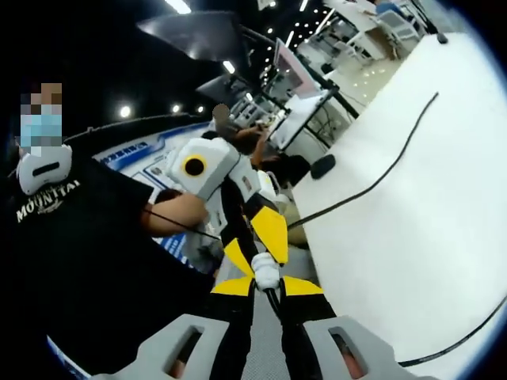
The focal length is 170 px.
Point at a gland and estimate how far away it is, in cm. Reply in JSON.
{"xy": [265, 272], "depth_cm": 11.1}
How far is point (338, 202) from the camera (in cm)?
36.1
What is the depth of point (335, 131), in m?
2.005
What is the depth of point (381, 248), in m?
0.206
